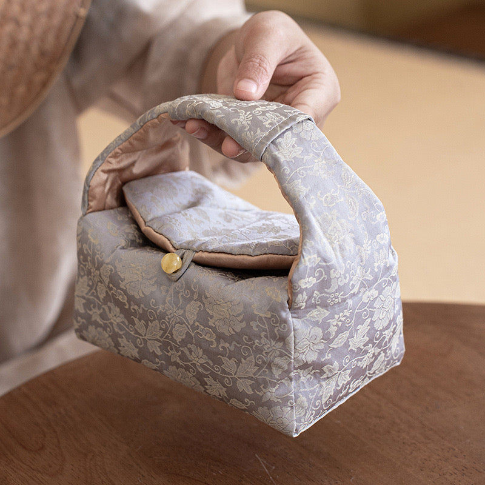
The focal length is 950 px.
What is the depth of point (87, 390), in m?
0.652
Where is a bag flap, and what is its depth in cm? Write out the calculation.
Position in the image: (211, 223)
Edge pixels: (123, 191), (296, 252)
Size in the image = sqrt((296 - 123)^2 + (252 - 191)^2) = 183 px
Actual size: about 11.5 cm
Depth = focal length * actual size / size in the image = 950 * 11.5 / 183 = 59.7 cm
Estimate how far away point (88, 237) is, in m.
0.595
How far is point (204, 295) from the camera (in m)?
0.542
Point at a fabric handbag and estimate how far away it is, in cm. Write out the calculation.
Position in the image: (239, 265)
Edge pixels: (91, 168), (390, 367)
Size in the image = sqrt((390 - 91)^2 + (367 - 168)^2) = 359 px
Actual size: about 20.6 cm
Depth = focal length * actual size / size in the image = 950 * 20.6 / 359 = 54.5 cm
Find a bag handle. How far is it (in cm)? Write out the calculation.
Position in the image: (301, 184)
Edge pixels: (158, 107), (391, 264)
Size in the image = sqrt((391 - 158)^2 + (264 - 107)^2) = 281 px
Actual size: about 15.7 cm
Depth = focal length * actual size / size in the image = 950 * 15.7 / 281 = 53.1 cm
